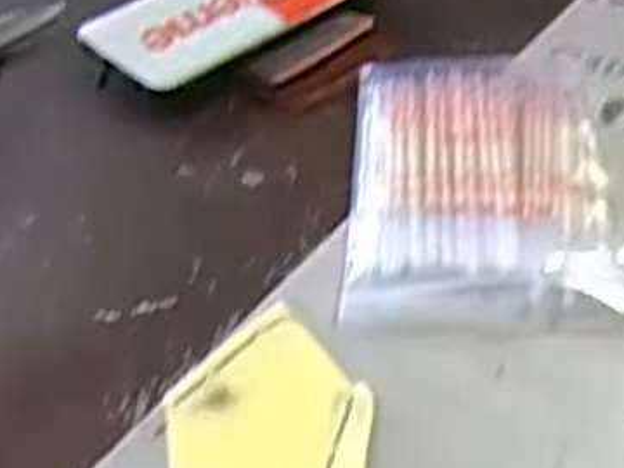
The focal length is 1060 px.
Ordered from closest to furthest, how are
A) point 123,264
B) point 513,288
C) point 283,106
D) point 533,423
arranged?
1. point 533,423
2. point 513,288
3. point 123,264
4. point 283,106

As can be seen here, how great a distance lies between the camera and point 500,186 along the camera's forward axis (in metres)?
0.473

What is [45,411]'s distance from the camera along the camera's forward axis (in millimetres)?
426

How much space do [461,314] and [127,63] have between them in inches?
9.09

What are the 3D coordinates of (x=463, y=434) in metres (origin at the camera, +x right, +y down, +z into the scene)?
(0.056, 0.075, 0.393)

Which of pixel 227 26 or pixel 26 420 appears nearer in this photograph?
pixel 26 420

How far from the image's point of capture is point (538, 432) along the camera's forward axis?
38.8cm

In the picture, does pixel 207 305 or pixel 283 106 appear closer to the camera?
pixel 207 305

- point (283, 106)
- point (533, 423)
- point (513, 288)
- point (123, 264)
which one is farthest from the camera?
point (283, 106)

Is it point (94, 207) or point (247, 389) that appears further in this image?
point (94, 207)

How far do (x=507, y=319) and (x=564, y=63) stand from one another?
0.195 meters

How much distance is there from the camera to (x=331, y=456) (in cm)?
39.0

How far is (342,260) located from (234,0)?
20.0 centimetres

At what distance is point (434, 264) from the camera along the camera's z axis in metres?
0.447

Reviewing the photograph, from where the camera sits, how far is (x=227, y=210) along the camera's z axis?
506mm

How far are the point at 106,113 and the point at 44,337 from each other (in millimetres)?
145

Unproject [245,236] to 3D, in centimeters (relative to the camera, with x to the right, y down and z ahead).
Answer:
(-2.9, 0.2, 49.3)

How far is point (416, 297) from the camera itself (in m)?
0.439

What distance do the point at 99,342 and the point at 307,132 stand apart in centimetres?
15.9

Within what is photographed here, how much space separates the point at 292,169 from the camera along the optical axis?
1.722ft

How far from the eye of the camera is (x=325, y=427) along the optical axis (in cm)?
39.9

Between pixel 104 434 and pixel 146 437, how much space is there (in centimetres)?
1.8

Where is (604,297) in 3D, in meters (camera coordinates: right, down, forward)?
(0.119, 0.026, 0.426)
